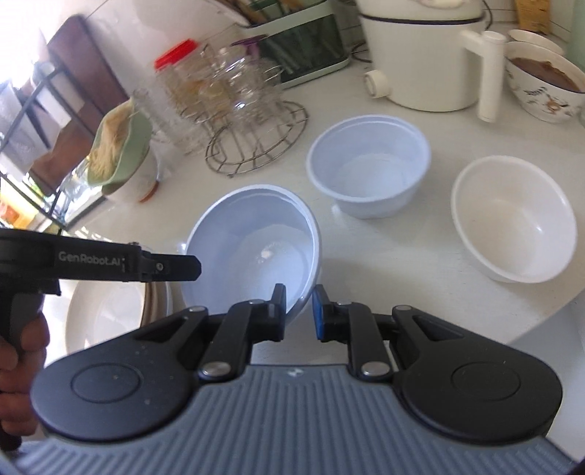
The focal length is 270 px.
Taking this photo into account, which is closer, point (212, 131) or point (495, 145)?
point (495, 145)

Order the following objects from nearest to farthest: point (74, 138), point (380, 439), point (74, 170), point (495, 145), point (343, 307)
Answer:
point (380, 439) < point (343, 307) < point (495, 145) < point (74, 138) < point (74, 170)

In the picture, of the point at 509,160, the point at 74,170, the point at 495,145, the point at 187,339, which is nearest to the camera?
the point at 187,339

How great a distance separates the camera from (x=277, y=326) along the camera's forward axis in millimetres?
92

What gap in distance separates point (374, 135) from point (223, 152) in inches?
9.17

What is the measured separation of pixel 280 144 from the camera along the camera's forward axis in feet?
1.18

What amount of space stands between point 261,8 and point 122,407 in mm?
499

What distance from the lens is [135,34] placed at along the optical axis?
1.215ft

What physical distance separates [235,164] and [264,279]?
0.718 ft

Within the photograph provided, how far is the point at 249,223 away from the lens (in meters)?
0.20

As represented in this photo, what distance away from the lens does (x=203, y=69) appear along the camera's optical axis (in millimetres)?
328

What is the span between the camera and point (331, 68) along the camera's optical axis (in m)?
0.43

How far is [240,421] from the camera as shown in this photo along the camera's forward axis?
3.9 cm

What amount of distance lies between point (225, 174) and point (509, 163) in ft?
1.13

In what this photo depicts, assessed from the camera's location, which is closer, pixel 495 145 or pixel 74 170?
pixel 495 145

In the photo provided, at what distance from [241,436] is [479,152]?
327mm

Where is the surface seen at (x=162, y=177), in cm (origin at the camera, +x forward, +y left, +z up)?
(43.3, 23.6, 8.4)

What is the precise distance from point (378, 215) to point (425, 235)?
0.157 ft

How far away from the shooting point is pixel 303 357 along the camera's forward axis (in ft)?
0.67

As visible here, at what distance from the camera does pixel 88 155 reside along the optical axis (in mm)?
462

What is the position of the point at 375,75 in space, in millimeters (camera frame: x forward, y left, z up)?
(309, -105, 198)

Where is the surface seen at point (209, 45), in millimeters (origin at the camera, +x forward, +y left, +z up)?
(390, 156, 321)
